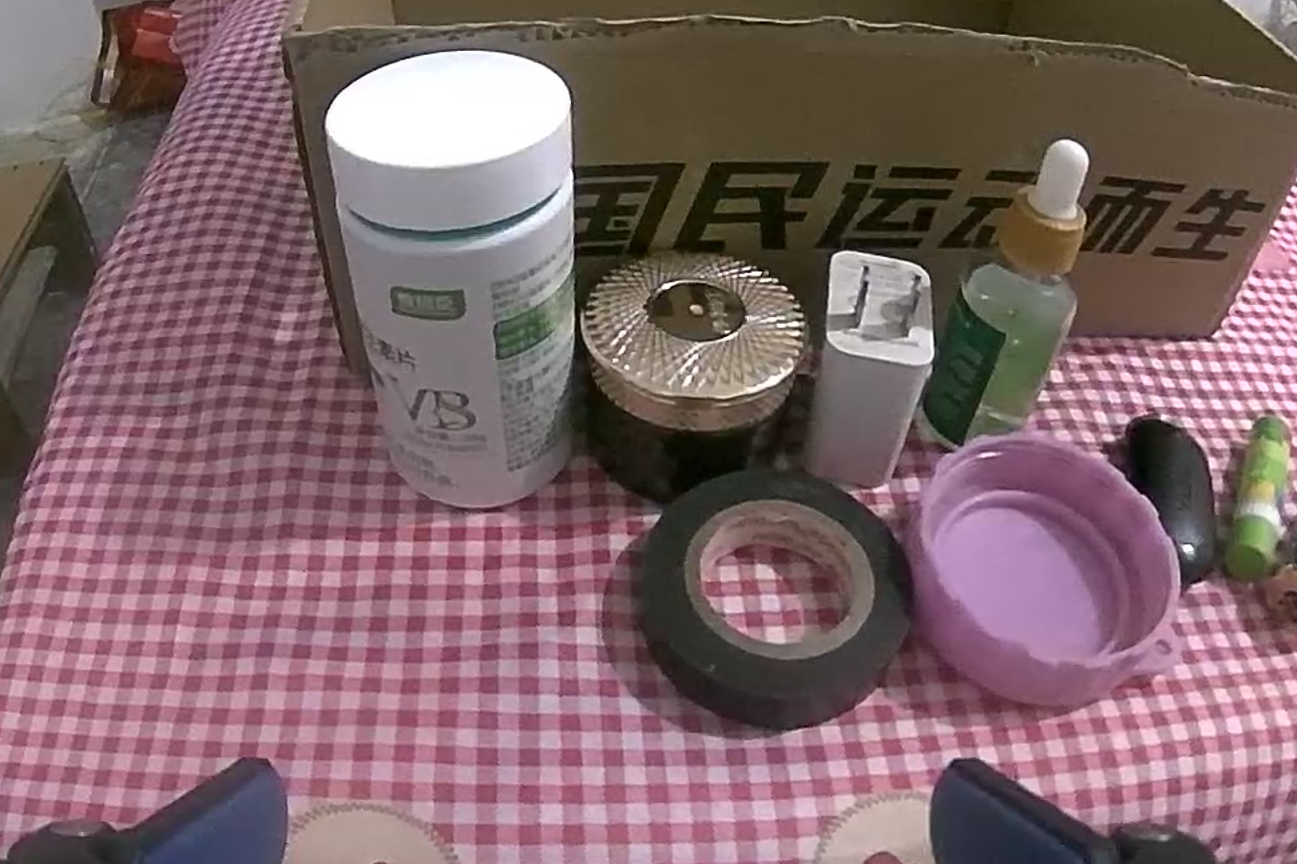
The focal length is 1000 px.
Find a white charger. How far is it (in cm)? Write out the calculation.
Location: (872, 385)
Opposite edges: (819, 365), (927, 380)
Size in pixels = sqrt((927 - 819)**2 + (380 - 365)**2) = 109 px
Actual size ~ 2.8 cm
Distance from the camera = focal length * actual size / size in pixels = 1000 * 2.8 / 109 = 25.7 cm
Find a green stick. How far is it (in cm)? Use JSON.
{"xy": [1258, 500], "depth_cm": 26.5}
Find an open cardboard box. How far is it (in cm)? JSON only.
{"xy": [868, 211], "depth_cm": 25.7}
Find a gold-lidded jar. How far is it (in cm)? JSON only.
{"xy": [690, 371], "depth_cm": 24.0}
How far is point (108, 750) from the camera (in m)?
0.220
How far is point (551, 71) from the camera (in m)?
0.198
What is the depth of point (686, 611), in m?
0.236
